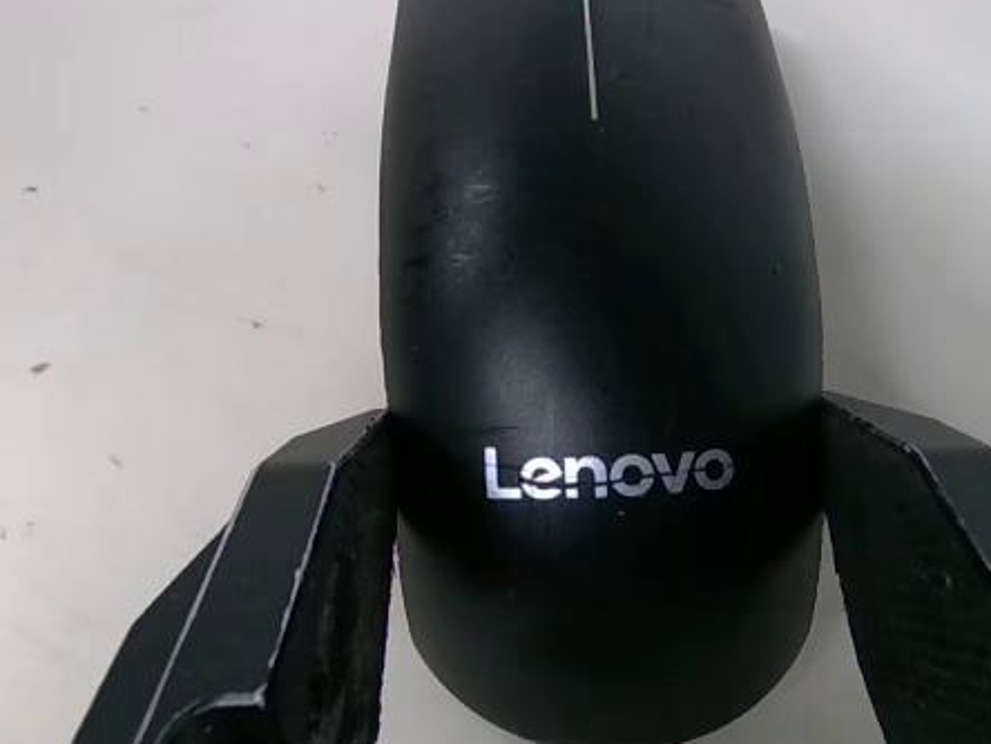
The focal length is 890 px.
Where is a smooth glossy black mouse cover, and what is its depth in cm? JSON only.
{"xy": [599, 280], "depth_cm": 9.2}
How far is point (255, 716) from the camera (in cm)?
5.6
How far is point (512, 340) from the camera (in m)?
0.092
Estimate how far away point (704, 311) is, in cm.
9.2
